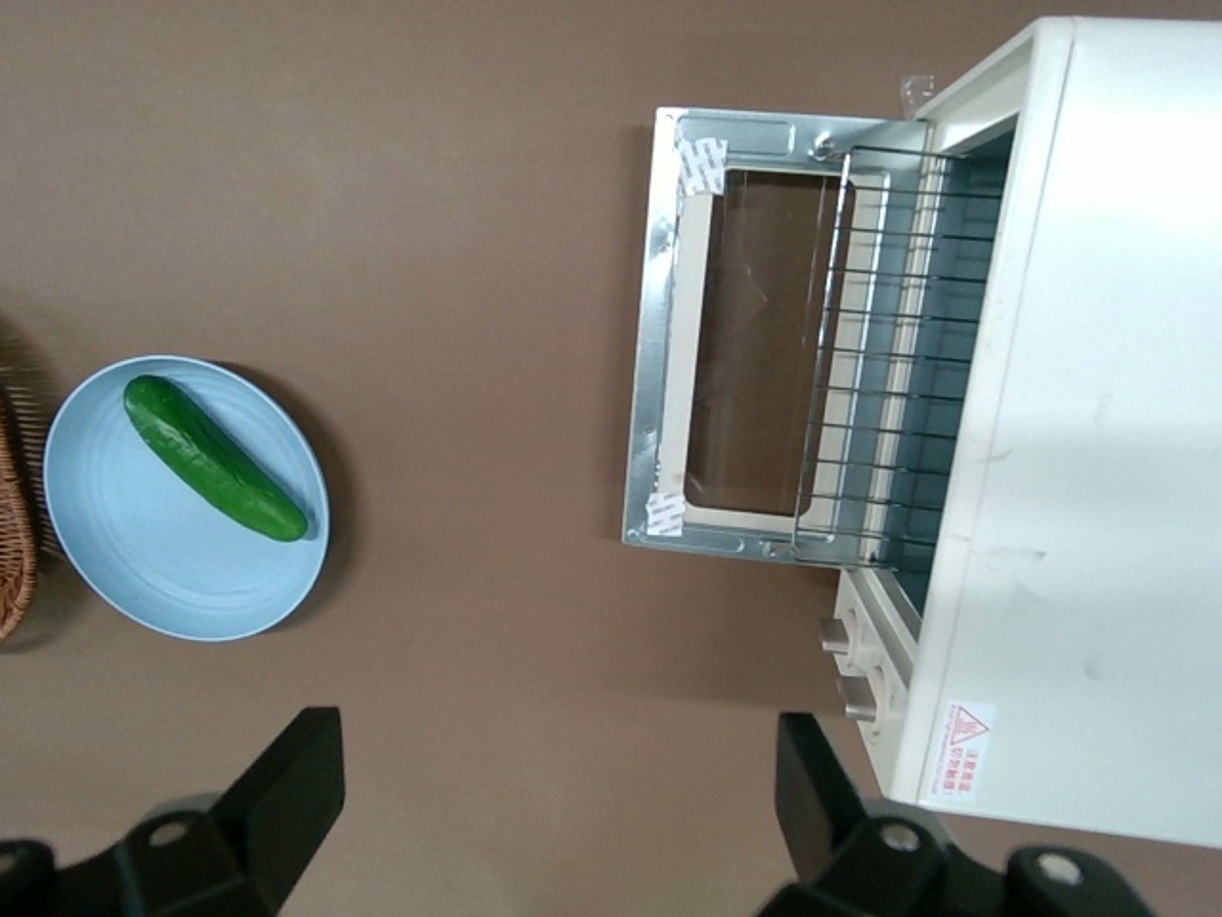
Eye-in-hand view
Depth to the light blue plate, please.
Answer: 0.584 metres
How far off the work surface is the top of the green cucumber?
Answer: 0.043 metres
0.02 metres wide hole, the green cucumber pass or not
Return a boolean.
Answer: False
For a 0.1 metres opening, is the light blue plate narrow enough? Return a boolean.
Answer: False
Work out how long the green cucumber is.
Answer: 0.159 metres
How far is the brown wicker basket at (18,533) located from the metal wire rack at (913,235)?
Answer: 0.687 metres
